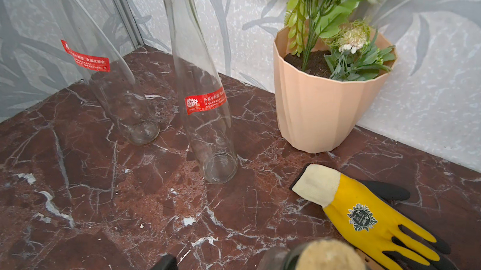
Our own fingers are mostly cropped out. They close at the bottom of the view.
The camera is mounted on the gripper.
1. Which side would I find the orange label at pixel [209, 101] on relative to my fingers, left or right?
left
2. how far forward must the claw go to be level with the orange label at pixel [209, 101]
18.8 cm
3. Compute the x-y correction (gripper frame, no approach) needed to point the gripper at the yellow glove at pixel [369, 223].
right: 17.7 cm / down: 15.8 cm
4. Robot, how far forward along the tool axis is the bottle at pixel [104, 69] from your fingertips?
27.2 cm
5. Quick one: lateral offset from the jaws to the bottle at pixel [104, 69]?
left: 24.9 cm
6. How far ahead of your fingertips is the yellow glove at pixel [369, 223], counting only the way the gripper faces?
17.9 cm
